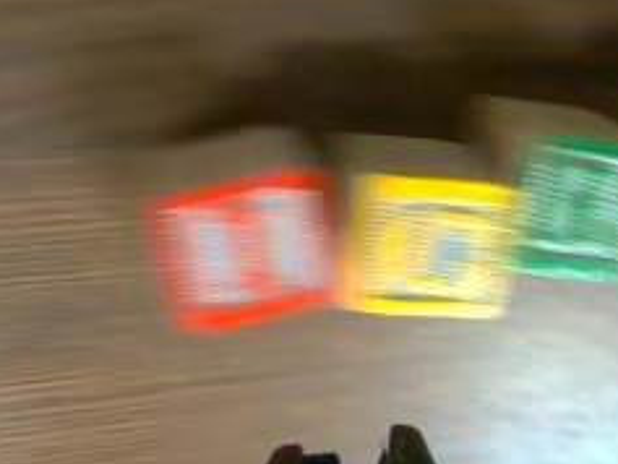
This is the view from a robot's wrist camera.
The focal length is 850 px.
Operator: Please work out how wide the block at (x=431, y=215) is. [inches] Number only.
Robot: 1.3
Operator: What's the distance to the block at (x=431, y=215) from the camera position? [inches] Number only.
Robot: 6.6
